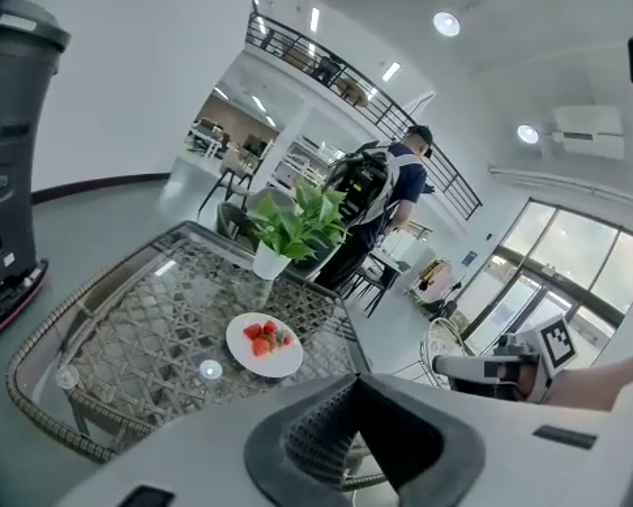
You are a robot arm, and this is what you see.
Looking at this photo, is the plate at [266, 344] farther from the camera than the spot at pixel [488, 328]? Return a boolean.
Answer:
False
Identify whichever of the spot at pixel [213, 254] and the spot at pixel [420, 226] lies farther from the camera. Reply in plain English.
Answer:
Looks like the spot at pixel [420, 226].
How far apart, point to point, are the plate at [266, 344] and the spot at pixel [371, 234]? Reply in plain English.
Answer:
Around 87.9 centimeters, point to point.
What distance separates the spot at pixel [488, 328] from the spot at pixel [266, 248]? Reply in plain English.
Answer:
Just about 526.3 centimeters.
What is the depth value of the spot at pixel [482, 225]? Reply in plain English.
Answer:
I'd estimate 454.2 centimeters.
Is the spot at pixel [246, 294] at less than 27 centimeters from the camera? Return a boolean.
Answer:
False
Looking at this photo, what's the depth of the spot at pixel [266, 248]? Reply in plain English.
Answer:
Maybe 54.5 centimeters.
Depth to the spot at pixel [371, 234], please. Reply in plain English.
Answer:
That's 107.1 centimeters.
